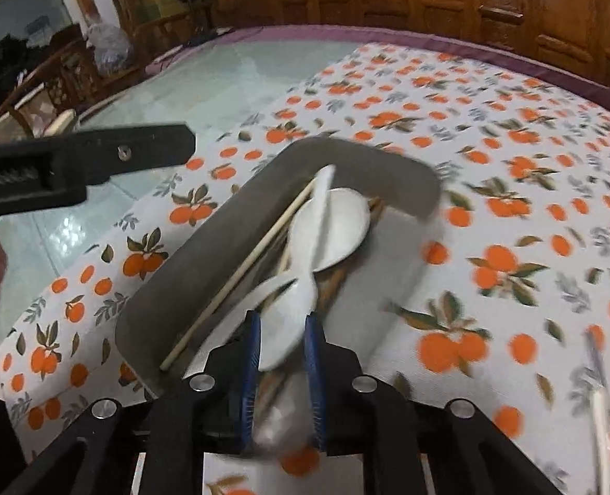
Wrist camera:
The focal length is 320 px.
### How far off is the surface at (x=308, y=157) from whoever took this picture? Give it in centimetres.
approximately 25.1 cm

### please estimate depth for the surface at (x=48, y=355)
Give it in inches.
approximately 8.2 in

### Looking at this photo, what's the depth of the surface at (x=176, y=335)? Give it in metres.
approximately 0.206 m

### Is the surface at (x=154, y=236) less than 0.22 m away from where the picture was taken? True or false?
false

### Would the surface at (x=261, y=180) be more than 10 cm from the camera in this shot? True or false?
true

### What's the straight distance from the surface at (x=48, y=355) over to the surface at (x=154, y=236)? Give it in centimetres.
approximately 15.8 cm

